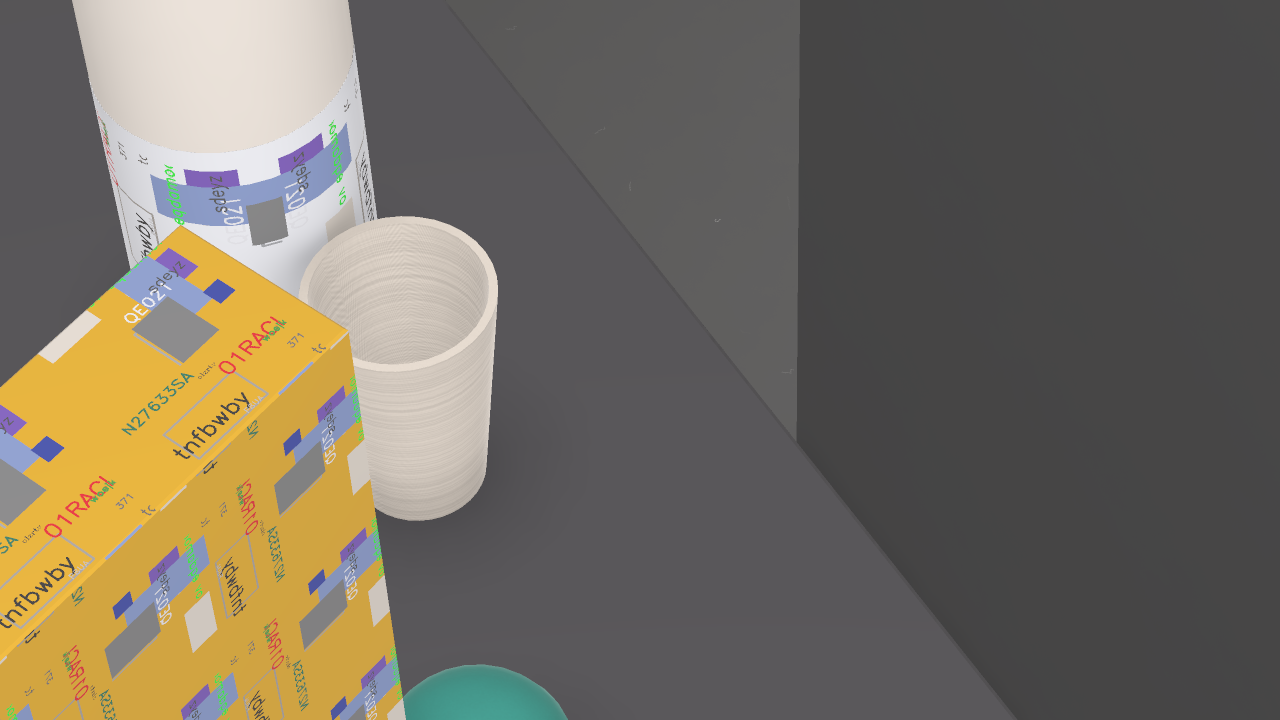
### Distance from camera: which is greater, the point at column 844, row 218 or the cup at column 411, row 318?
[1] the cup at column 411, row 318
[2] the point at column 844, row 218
2

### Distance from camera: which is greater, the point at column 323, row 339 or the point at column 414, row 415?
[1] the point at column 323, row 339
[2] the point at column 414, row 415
2

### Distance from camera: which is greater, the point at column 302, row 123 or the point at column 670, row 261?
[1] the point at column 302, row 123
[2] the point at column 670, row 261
2

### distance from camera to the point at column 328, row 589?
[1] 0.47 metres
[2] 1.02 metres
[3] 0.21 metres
2

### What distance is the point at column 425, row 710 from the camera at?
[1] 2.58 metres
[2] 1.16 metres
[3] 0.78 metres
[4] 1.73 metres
2

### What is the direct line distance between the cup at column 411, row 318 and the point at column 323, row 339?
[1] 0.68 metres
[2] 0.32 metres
2

